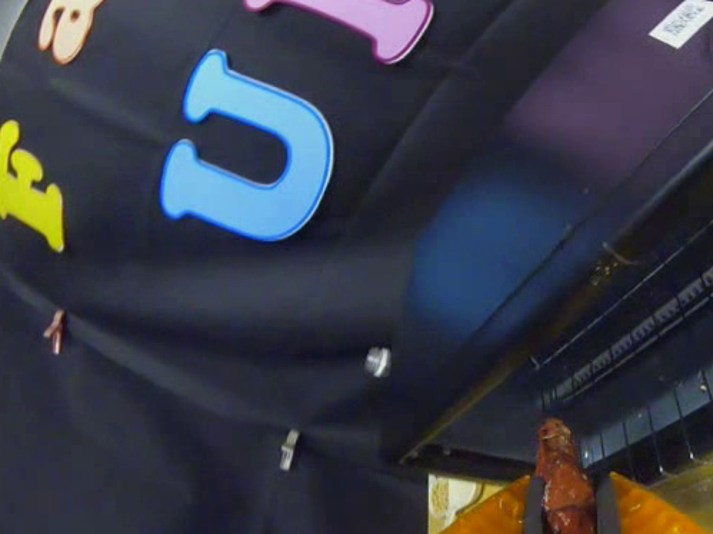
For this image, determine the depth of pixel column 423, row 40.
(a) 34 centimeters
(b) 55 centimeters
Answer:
b
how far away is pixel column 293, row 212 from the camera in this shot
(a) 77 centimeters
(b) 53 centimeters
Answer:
a
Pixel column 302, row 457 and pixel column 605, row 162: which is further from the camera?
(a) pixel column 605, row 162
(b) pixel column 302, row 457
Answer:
b
